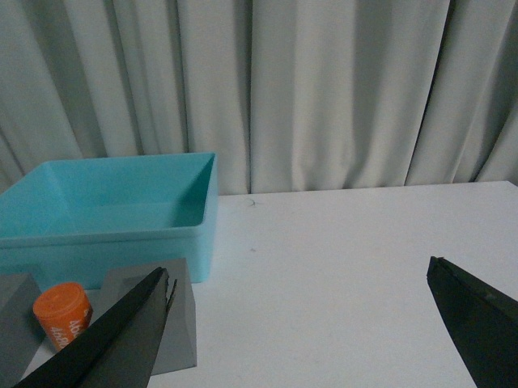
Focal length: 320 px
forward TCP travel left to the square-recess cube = 131 millimeters
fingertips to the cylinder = 311 millimeters
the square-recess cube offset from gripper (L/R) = left: 87 millimeters
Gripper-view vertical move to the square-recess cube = down
